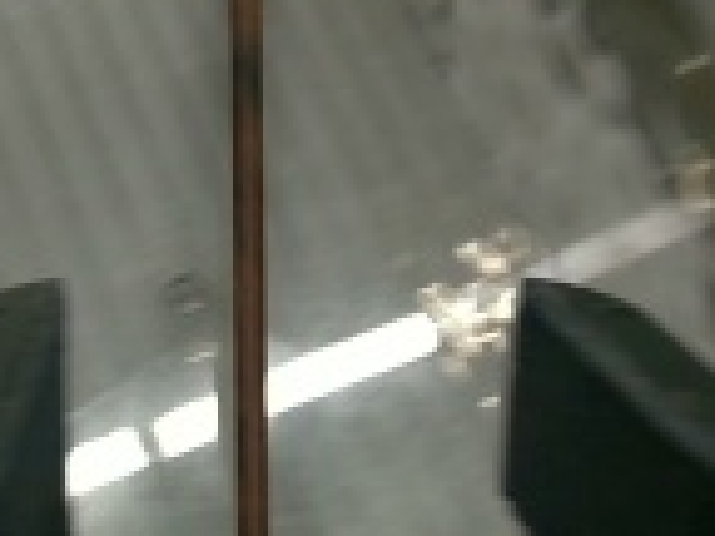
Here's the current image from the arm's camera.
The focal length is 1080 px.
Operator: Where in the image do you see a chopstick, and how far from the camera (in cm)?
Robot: (x=245, y=310), 21.9 centimeters
